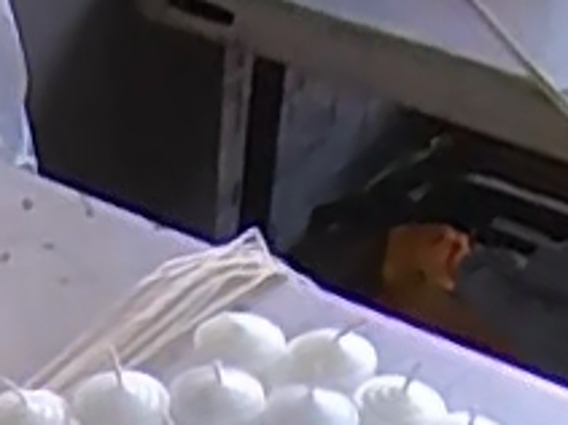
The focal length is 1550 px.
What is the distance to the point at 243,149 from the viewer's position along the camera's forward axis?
129.1 centimetres

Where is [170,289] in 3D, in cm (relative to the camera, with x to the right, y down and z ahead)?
(-5.4, 3.7, 74.0)

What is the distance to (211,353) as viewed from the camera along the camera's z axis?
2.176 ft

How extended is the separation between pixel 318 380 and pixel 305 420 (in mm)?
32

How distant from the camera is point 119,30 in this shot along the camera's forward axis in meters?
1.173

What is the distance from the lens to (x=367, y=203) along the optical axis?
56.55 inches

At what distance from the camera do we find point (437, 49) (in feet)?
3.756

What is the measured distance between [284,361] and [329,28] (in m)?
0.490

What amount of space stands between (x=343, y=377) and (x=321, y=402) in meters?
0.032

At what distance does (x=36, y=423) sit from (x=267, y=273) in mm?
202

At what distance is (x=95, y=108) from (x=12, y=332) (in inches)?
19.26

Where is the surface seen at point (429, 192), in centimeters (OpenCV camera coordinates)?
(13.8, -1.9, 148.2)

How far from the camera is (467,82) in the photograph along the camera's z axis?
117.0 centimetres

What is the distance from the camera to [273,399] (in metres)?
0.651

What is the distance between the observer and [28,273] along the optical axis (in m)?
0.796

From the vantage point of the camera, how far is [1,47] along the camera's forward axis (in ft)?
2.696

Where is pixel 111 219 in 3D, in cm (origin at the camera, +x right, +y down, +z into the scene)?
(-9.4, 0.4, 83.8)

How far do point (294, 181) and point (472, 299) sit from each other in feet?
2.223
